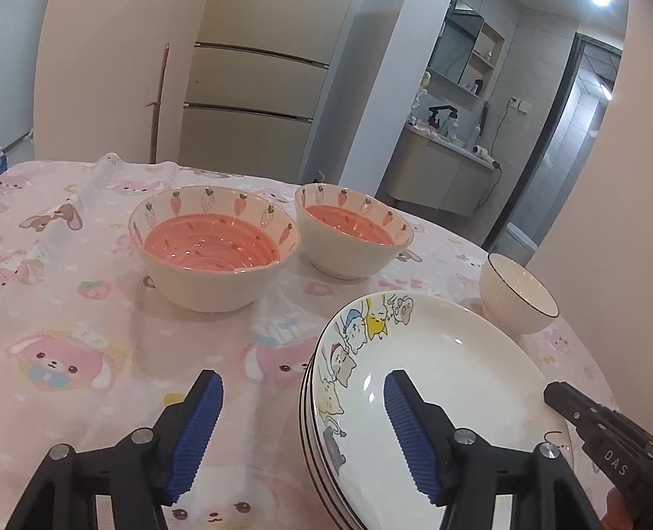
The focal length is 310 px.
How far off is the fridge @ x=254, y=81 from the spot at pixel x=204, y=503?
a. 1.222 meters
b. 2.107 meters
a.
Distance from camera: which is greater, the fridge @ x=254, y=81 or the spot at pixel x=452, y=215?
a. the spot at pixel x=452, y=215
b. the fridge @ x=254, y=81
a.
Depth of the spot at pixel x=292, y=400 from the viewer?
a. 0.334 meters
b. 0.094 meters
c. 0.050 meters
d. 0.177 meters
d.
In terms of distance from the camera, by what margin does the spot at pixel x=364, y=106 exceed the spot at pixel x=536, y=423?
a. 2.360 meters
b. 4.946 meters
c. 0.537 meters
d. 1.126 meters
d.
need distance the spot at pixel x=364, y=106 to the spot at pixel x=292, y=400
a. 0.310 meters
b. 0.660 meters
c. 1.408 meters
c.
